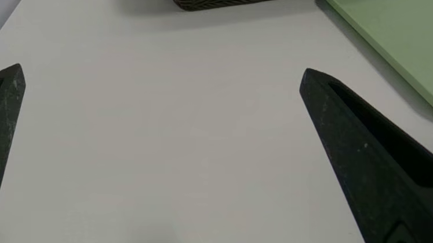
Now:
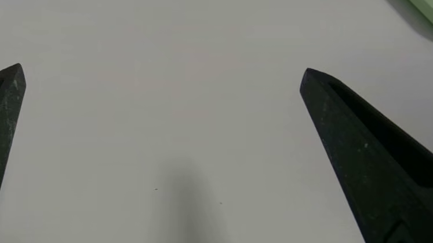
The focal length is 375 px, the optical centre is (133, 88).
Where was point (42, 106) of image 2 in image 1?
[75, 183]
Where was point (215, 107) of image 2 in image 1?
[232, 186]
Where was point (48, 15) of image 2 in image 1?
[80, 97]
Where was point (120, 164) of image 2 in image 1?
[146, 239]
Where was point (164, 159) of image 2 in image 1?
[186, 236]
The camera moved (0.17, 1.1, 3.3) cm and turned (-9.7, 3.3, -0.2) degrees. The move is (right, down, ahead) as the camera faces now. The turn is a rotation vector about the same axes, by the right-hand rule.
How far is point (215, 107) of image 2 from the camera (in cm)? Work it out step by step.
In image 1: (232, 186)
Lens distortion: small
With the camera's turn undone = (232, 186) rotated by (9.7, -3.3, 0.2) degrees = (206, 120)
Disparity in y = 120 - 107 = 13 px
Pixels from centre = 120 - 88 = 32 px
Depth = (focal length * move down - pixels from centre * move ahead) / disparity = (375 * 1.1 - 32 * 3.3) / 13 = (412.5 - 105.6) / 13 = 306.9 / 13 = 23.6 cm
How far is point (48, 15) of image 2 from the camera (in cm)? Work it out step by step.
In image 1: (80, 97)
Lens distortion: small
With the camera's turn undone = (80, 97) rotated by (9.7, -3.3, 0.2) degrees = (57, 33)
Disparity in y = 33 - 15 = 18 px
Pixels from centre = 33 - 88 = -55 px
Depth = (focal length * move down - pixels from centre * move ahead) / disparity = (375 * 1.1 - (-55) * 3.3) / 18 = (412.5 - (-181.5)) / 18 = 594 / 18 = 33.0 cm
